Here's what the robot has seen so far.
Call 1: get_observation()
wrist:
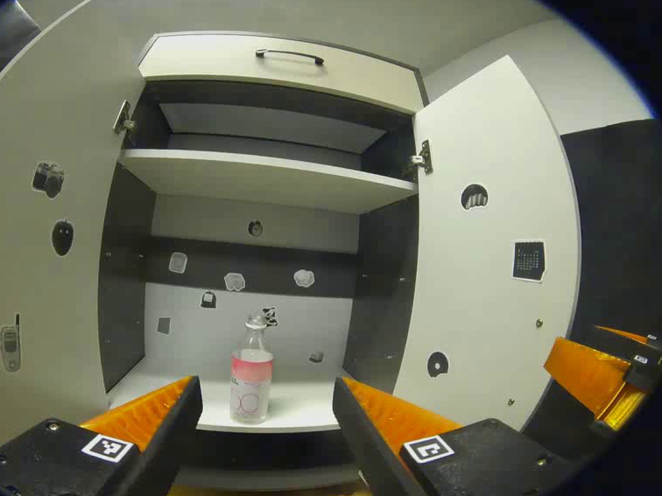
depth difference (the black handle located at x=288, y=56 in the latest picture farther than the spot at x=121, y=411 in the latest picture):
305 mm
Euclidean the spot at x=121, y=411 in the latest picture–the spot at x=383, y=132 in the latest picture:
630 mm
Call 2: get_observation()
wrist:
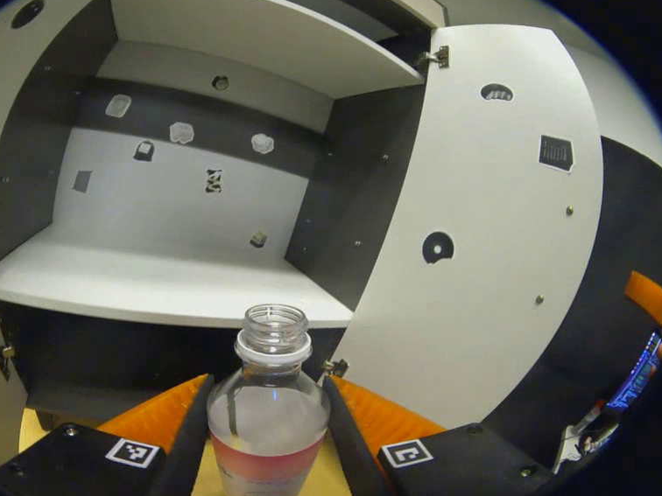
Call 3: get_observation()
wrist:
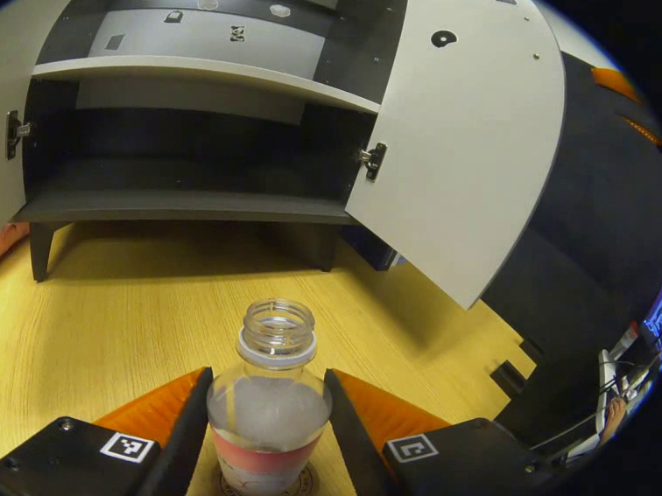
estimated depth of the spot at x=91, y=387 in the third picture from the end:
212 mm
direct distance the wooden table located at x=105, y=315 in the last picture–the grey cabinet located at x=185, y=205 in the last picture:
164 mm
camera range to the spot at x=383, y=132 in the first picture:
550 mm
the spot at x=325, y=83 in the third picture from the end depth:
391 mm
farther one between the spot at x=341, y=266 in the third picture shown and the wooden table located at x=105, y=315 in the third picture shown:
the spot at x=341, y=266 in the third picture shown
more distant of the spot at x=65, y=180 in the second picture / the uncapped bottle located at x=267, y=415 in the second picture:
the spot at x=65, y=180 in the second picture
